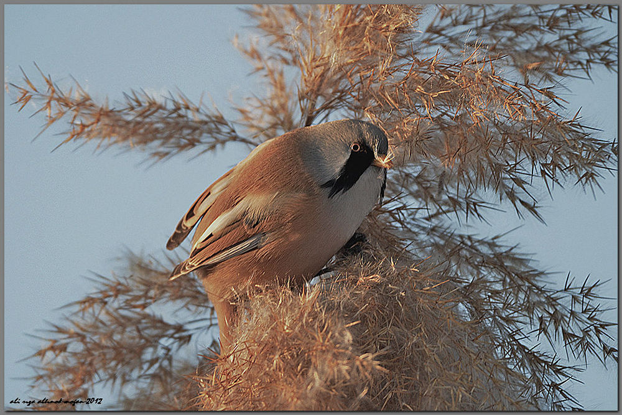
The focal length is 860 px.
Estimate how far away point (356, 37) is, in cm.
29.7
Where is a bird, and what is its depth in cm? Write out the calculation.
Pixel: (283, 211)
Edge pixels: (170, 278), (382, 130)
Apparent span = √((382 - 170)² + (278 - 130)²) = 259 px
Actual span ≈ 8.2 cm
Depth = focal length × actual span / apparent span = 860 × 8.2 / 259 = 27.2 cm
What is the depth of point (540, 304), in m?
0.29
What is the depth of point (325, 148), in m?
0.27
